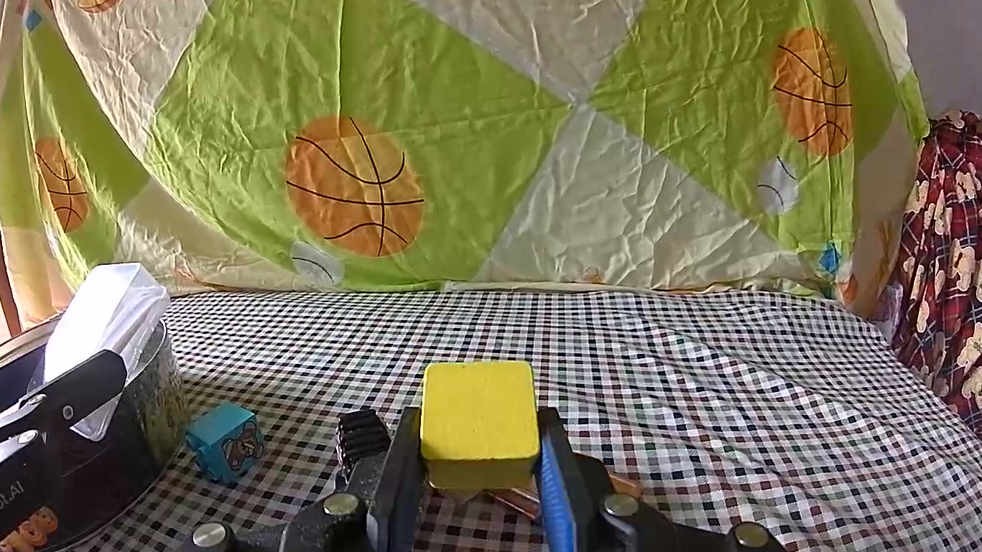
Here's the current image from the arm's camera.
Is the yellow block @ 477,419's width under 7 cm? yes
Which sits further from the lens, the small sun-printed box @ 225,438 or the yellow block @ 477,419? Probably the small sun-printed box.
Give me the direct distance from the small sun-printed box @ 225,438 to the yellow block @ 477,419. Best guess: 7.5 in.
